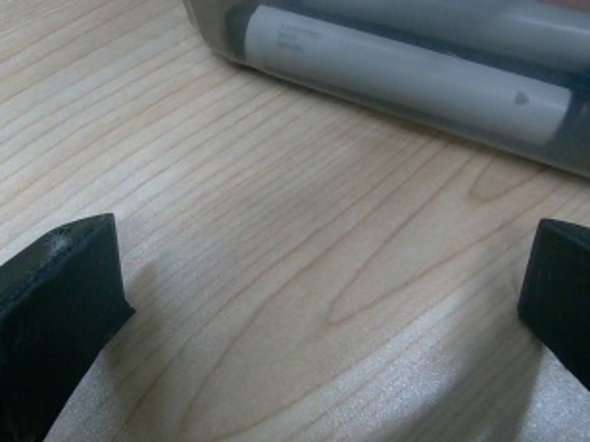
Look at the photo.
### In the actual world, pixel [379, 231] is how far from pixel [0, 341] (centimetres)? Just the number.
8.1

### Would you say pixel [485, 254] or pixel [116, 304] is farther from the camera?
pixel [485, 254]

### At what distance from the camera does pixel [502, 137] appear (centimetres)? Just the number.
10.7

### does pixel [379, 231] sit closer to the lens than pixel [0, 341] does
No

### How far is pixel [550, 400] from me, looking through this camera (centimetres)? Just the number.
9.1

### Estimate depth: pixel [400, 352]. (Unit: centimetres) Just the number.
9.4

